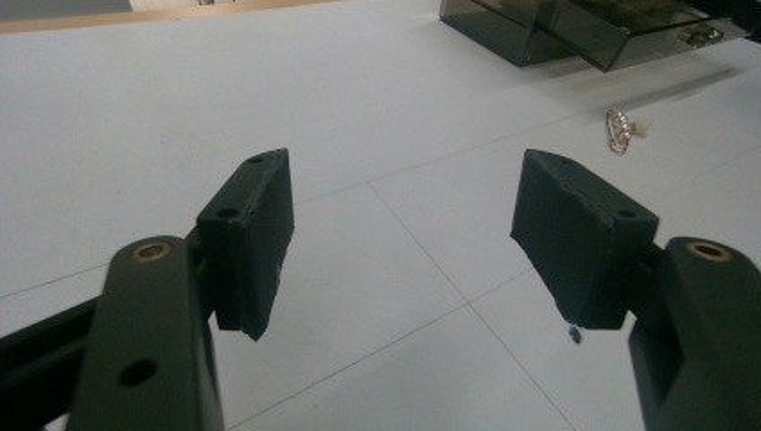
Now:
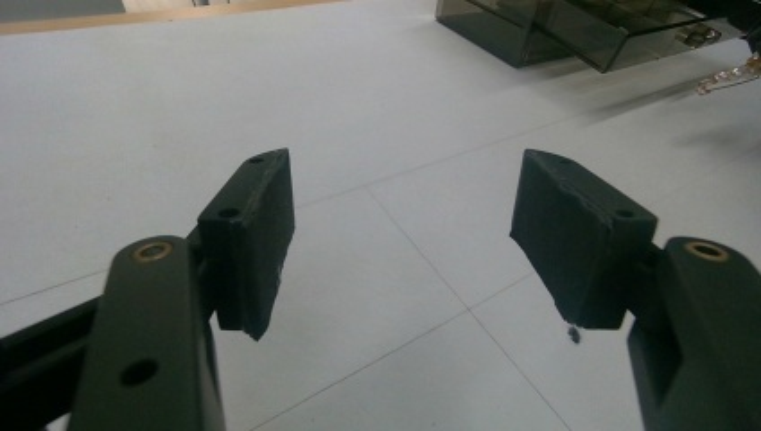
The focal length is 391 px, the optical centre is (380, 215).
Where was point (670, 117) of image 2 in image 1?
[672, 116]
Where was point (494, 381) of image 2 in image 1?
[493, 372]
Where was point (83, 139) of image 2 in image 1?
[92, 135]
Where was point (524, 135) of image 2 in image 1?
[526, 133]
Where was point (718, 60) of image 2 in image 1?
[722, 59]
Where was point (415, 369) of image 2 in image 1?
[416, 359]
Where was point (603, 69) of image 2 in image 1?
[605, 68]
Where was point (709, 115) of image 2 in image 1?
[712, 115]
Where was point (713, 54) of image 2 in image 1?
[716, 54]
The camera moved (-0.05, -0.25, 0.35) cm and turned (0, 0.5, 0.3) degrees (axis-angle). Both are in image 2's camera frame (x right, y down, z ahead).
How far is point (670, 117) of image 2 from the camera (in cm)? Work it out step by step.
In image 1: (672, 116)
Lens distortion: small
With the camera's turn undone = (672, 116) rotated by (0, -0.5, -0.3) degrees = (666, 115)
Shift in x = 666 - 670 = -4 px, too small to triangulate
Depth ≈ 31.6 cm
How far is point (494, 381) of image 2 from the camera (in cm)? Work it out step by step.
In image 1: (493, 372)
Lens distortion: small
With the camera's turn undone = (493, 372) rotated by (0, -0.5, -0.3) degrees = (490, 371)
Shift in y = 371 - 381 = -10 px
Pixels from centre = 371 - 215 = 156 px
Depth = (focal length × move down - pixels from centre × move ahead) / shift = (391 × (-0.25) - 156 × 0.35) / (-10) = (-97.75 - 54.6) / (-10) = -152.35 / (-10) = 15.2 cm
